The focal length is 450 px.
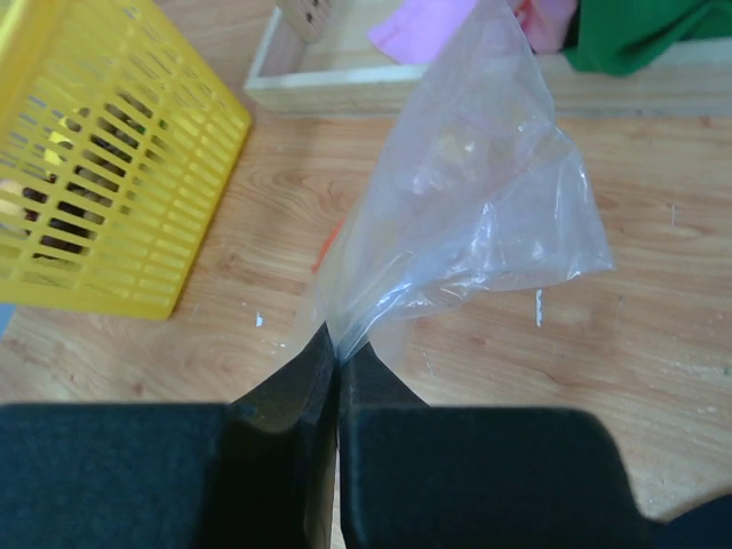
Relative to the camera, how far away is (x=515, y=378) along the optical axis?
11.92 inches

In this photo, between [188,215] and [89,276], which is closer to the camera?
[89,276]

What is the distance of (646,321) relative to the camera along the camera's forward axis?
27.6 cm

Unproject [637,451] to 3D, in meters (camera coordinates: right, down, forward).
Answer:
(0.161, 0.105, 0.258)

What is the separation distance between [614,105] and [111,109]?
1.879ft

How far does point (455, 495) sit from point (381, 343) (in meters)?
0.330

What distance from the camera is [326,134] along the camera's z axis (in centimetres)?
46.0

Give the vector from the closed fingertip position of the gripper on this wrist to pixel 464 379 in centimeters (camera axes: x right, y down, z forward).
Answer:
(8.0, 5.8, 17.0)

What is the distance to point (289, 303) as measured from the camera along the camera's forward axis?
1.361 feet

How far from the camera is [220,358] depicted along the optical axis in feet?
1.430

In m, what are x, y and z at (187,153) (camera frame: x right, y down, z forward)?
(-0.176, -0.118, 0.443)

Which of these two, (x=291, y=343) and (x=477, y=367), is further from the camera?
(x=291, y=343)

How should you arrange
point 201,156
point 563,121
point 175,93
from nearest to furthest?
point 563,121 → point 175,93 → point 201,156

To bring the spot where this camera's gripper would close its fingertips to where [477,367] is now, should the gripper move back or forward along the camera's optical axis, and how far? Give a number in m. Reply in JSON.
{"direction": "forward", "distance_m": 0.167}

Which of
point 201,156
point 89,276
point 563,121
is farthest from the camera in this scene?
point 201,156

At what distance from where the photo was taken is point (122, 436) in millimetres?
32

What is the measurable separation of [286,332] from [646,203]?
30.1cm

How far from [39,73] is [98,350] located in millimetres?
337

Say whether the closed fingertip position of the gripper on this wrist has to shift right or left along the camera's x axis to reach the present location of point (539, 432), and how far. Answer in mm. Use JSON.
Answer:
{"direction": "right", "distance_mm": 19}

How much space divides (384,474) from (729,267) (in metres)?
0.321

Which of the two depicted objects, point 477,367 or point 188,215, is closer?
point 477,367

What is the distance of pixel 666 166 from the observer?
0.976 ft

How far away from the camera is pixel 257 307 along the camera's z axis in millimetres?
432

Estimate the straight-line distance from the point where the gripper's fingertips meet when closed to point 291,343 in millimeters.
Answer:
262

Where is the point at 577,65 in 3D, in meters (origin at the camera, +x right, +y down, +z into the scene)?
(0.131, -0.126, 0.270)

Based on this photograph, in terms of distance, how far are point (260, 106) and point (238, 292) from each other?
9.04 inches

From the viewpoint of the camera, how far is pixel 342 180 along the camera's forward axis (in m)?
0.431
